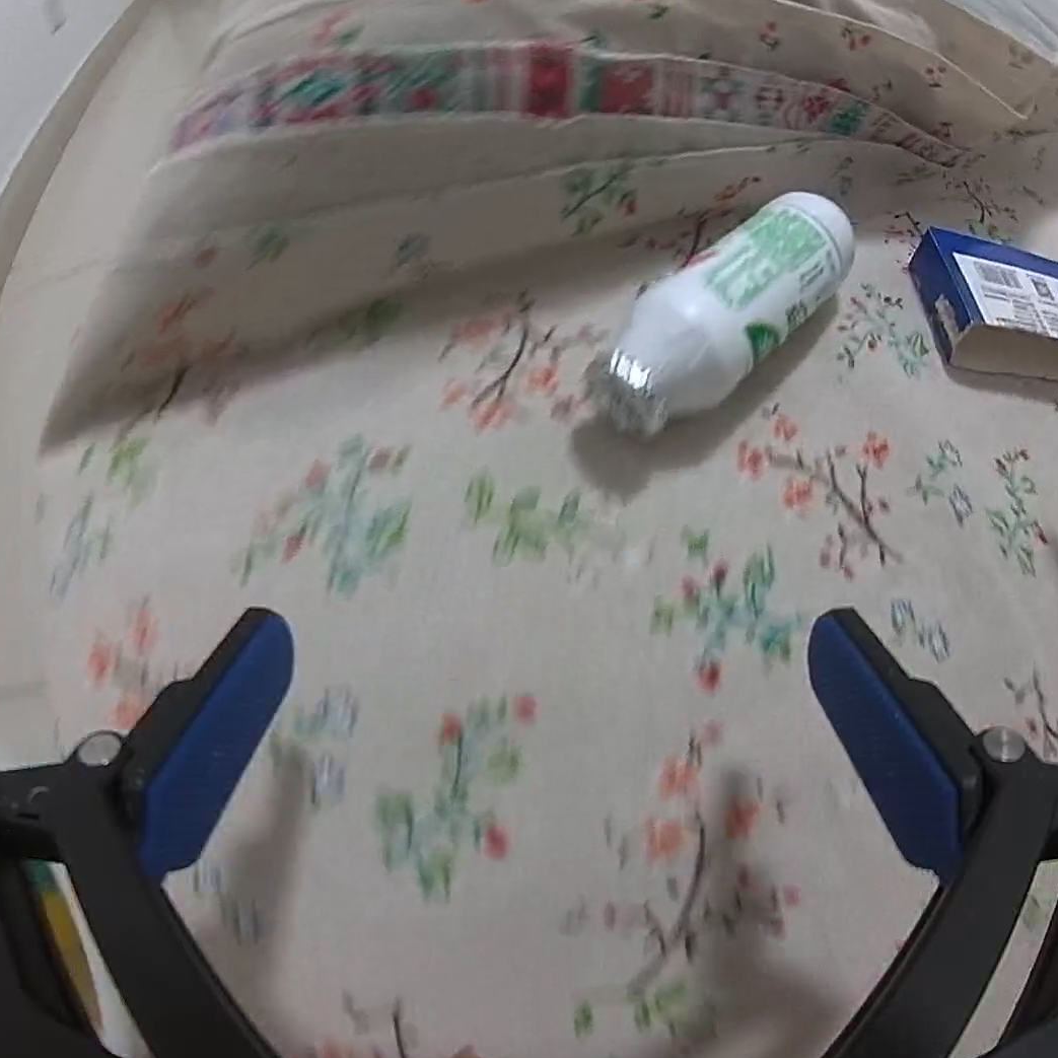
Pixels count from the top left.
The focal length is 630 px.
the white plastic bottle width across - 35 mm
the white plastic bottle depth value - 165 mm
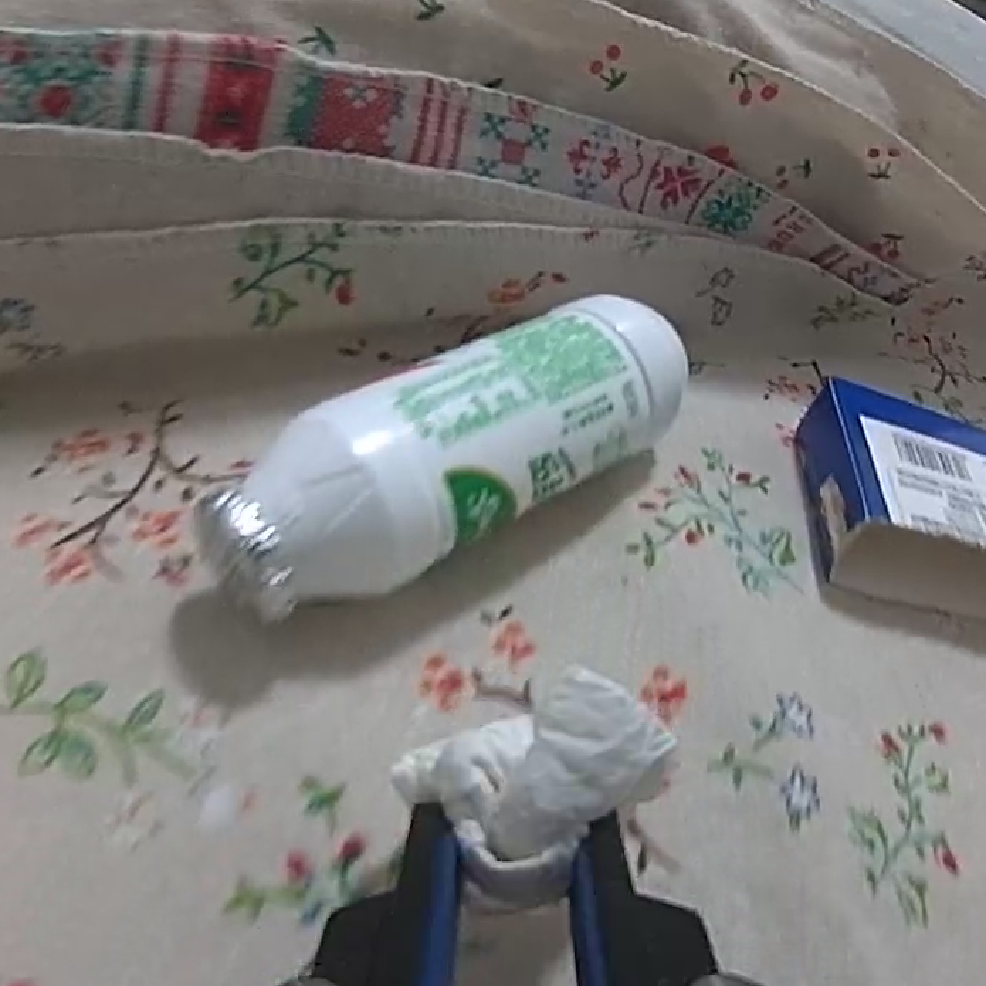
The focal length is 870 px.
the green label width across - 35 mm
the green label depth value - 159 mm
